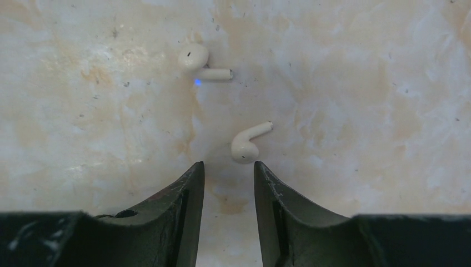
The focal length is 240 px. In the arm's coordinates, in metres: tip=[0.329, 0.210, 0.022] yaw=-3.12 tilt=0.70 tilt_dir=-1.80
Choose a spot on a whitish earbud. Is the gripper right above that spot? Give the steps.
Whitish earbud: at (244, 149)
Going straight down, the gripper lands at: (226, 164)
Error right in the image ≈ 0.011 m
Error up in the image ≈ 0.009 m
Image right, in the arm's axes = (cos(yaw), sin(yaw)) = (cos(-3.12), sin(-3.12)) = (-1.000, -0.022)
Image up, in the arm's axes = (-sin(yaw), cos(yaw)) = (0.022, -1.000)
Move = error right * image right + error up * image up = 0.011 * (-1.000, -0.022) + 0.009 * (0.022, -1.000) = (-0.011, -0.009) m
New position = tip + move = (0.329, 0.210) + (-0.011, -0.009) = (0.318, 0.201) m
Length of the move = sqrt((-0.011)^2 + (-0.009)^2) = 0.014 m
Lined up (within 0.02 m)? 0.014 < 0.02, so yes
